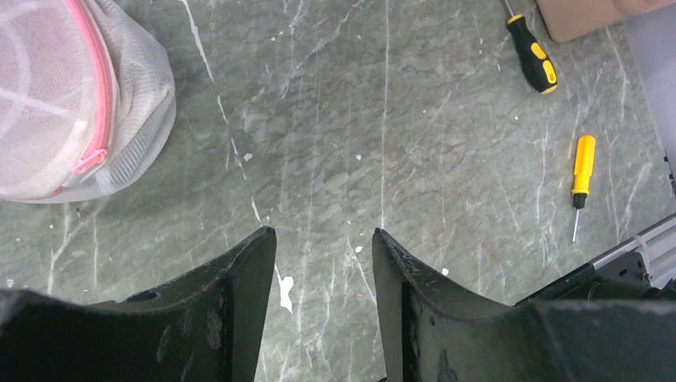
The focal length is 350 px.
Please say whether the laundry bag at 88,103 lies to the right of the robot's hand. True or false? False.
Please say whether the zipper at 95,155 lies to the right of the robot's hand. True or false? False.
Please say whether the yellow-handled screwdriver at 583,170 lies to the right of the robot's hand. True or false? True.
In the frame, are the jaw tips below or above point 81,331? Above.
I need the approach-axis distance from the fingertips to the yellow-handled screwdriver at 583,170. 9 inches.
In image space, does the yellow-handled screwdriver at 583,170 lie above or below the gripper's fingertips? Above.
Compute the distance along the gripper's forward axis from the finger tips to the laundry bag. 3 inches.
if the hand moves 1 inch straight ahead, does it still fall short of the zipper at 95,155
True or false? True.
